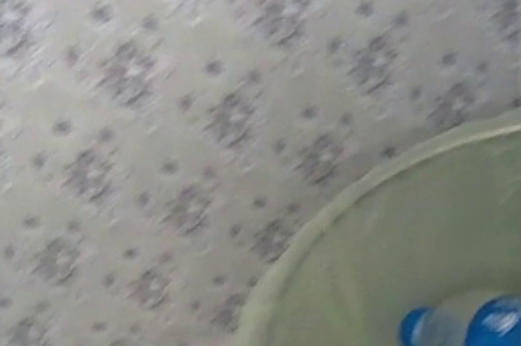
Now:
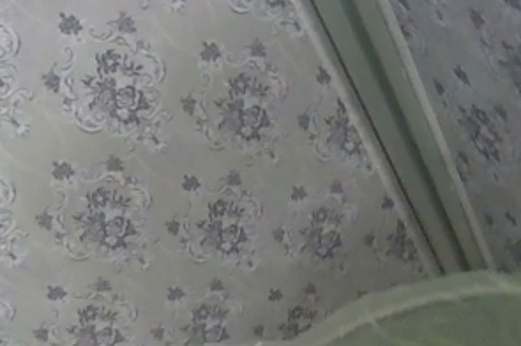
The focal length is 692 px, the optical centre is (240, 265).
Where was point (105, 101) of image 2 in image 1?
out of view
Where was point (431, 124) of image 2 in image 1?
out of view
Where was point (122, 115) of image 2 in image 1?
out of view
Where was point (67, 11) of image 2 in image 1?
out of view
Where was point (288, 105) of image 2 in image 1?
out of view
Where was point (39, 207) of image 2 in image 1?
out of view
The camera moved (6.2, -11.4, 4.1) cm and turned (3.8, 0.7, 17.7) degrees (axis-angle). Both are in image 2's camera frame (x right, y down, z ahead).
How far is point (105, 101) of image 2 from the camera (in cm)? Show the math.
In image 1: out of view, so can't triangulate
Depth: about 41.1 cm
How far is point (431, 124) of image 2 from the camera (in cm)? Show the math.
In image 1: out of view, so can't triangulate
Depth: about 47.6 cm
